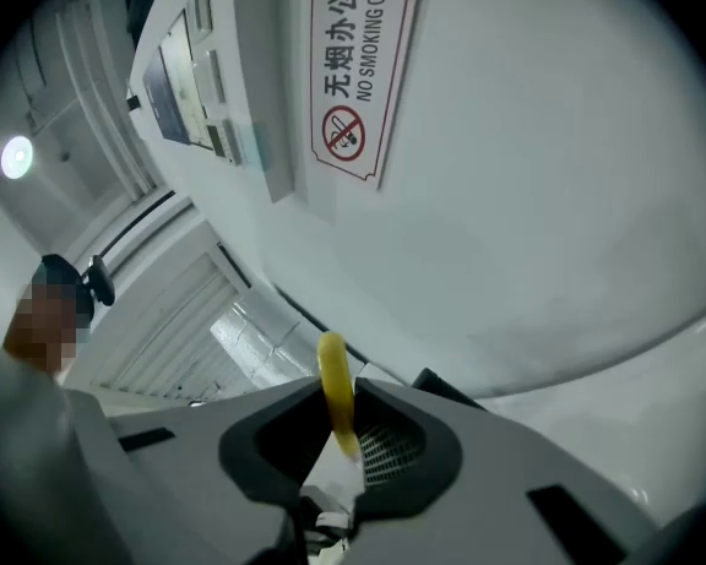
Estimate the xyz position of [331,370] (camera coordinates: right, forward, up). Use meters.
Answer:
(-0.011, 0.088, -0.045)

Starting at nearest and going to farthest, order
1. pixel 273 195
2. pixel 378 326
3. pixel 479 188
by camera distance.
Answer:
pixel 479 188 → pixel 273 195 → pixel 378 326

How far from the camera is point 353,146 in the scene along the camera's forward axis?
0.189 meters

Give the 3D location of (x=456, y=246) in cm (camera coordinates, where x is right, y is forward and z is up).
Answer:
(11.7, 19.3, 4.1)

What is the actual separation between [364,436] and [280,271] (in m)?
0.688

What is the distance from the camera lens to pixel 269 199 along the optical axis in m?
0.392

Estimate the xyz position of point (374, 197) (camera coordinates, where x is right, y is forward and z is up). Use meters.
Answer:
(0.027, 0.225, 0.108)

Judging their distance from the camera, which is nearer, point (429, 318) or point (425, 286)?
point (425, 286)

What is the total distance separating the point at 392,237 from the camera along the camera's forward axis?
248 mm

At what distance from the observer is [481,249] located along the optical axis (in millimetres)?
174

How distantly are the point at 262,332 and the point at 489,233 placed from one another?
2.799 feet

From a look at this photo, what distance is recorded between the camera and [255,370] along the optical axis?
2.211 ft

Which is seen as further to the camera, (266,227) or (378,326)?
(266,227)

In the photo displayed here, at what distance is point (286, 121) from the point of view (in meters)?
0.215

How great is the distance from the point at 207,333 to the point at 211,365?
682 mm

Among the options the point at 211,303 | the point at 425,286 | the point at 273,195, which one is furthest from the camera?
the point at 211,303

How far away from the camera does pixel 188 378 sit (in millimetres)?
1811

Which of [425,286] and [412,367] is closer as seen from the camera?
[425,286]

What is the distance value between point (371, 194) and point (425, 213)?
0.239 feet

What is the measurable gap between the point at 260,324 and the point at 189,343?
1.821 metres

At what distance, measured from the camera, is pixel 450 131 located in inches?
4.80

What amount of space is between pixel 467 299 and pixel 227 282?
7.306 ft

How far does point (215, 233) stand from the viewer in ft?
3.806
